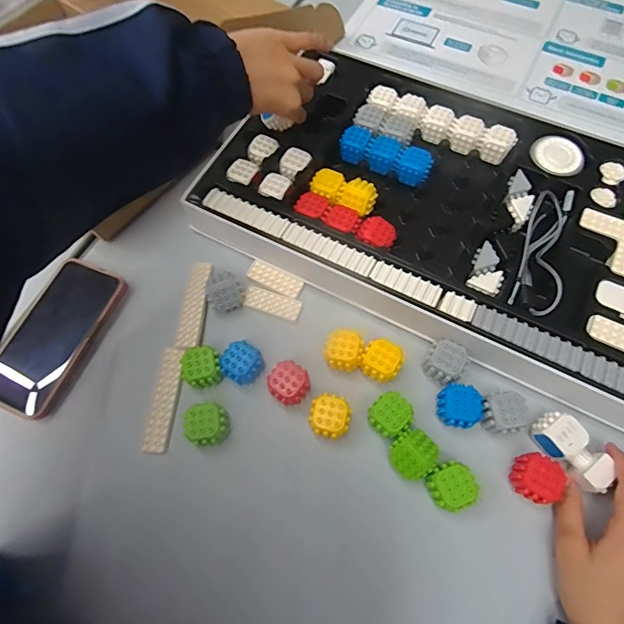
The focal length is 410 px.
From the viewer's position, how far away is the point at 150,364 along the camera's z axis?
1.410 feet

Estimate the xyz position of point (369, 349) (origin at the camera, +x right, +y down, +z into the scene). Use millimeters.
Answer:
(55, 36, 389)

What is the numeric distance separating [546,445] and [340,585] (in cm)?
21.9

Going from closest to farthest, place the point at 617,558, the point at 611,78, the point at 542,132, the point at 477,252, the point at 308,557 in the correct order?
the point at 617,558 < the point at 308,557 < the point at 477,252 < the point at 542,132 < the point at 611,78

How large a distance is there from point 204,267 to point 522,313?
0.333 m

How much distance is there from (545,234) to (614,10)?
450mm

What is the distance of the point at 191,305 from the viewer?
0.436 metres

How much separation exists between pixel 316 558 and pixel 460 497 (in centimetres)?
14.0

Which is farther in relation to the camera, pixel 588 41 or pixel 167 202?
pixel 588 41

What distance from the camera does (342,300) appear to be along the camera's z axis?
441 mm

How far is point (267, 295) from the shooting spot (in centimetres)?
44.2

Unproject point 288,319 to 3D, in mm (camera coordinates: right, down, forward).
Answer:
(-26, 8, 436)

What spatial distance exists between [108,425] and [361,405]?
9.95 inches

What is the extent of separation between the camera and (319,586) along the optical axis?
0.356m

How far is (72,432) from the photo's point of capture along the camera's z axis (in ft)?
1.328

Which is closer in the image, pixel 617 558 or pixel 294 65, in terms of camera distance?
pixel 617 558

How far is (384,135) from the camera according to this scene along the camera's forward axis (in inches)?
19.16

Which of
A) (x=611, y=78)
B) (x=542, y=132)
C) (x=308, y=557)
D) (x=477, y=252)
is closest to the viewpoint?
(x=308, y=557)

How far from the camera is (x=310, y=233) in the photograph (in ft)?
1.387

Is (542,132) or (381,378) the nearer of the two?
(381,378)

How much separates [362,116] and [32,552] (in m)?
0.563

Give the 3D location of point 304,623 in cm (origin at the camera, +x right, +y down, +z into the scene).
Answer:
(-0.6, 26.3, 34.4)

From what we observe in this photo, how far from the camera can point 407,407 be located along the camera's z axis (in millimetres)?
369
